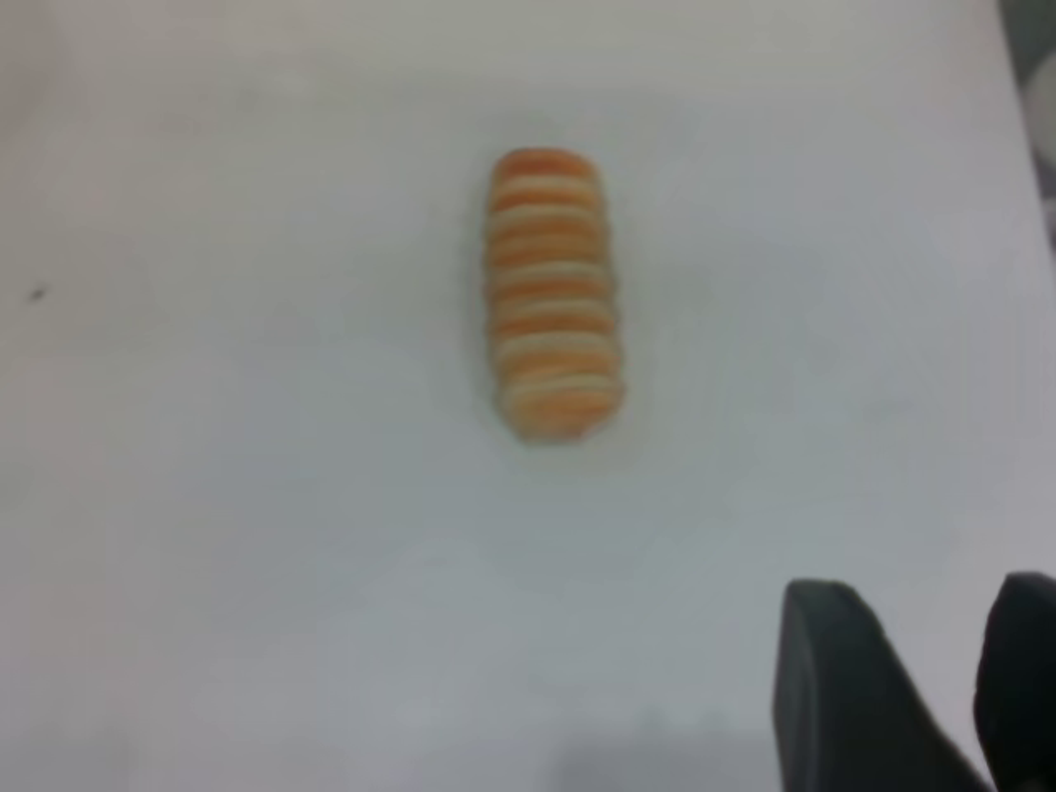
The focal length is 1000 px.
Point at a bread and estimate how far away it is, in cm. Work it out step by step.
Pixel: (555, 296)
Edge pixels: (485, 299), (616, 289)
Size in pixels = √((616 − 485)² + (299 − 289)²) = 131 px
Actual size ≈ 6.2 cm
Depth = focal length × actual size / size in pixels = 1000 × 6.2 / 131 = 47.3 cm
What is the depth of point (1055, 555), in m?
0.47
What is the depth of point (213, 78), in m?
0.53
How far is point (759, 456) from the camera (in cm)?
47.6
